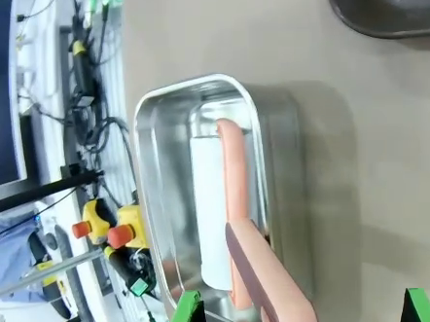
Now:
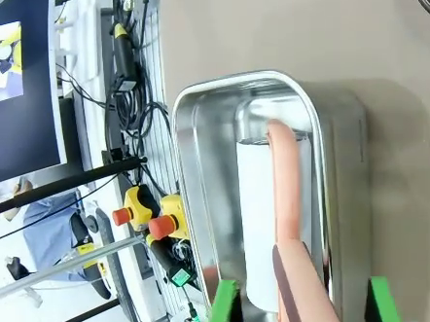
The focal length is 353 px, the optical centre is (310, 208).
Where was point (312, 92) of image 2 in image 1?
[252, 90]
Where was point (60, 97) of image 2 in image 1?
[19, 113]
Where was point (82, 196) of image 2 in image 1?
[40, 210]
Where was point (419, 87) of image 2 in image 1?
[342, 85]
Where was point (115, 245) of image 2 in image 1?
[74, 260]
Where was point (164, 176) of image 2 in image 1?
[121, 188]
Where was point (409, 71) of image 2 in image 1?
[333, 72]
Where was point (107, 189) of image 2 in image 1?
[65, 203]
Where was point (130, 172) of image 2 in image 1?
[88, 187]
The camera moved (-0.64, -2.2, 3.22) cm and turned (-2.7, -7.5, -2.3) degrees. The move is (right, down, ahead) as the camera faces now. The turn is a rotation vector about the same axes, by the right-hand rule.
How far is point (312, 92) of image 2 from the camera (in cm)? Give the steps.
In image 1: (252, 90)
Lens distortion: too large to triangulate
Estimated depth: about 14.9 cm
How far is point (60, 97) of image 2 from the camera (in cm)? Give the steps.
In image 1: (19, 113)
Lens distortion: too large to triangulate
Estimated depth: about 96.6 cm
